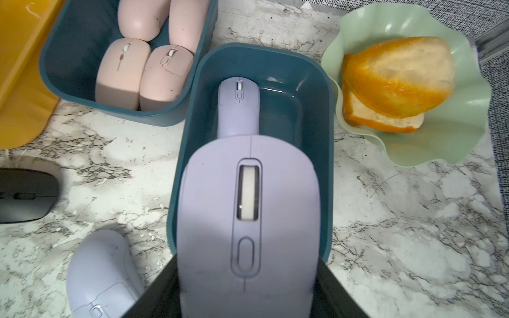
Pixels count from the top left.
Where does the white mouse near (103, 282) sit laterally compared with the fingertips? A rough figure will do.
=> 6 inches to the left
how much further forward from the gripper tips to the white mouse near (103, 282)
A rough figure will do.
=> about 2 inches
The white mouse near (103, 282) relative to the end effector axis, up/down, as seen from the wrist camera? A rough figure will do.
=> 4 inches down
